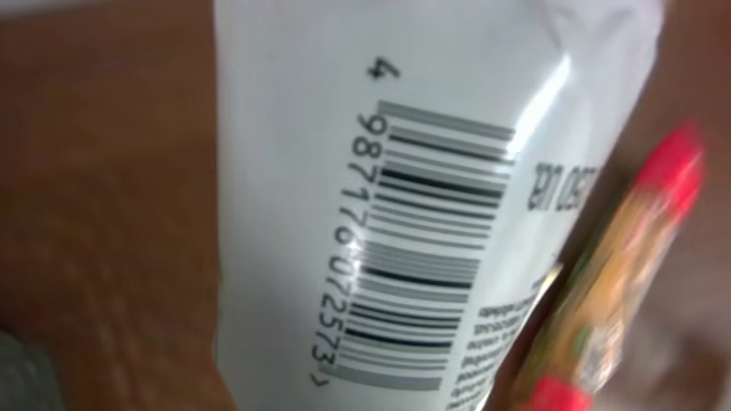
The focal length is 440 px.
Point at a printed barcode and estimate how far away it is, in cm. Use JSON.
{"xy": [446, 164], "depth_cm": 5.4}
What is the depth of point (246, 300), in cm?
6.7
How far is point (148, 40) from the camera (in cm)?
40.9
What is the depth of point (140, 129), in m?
0.402
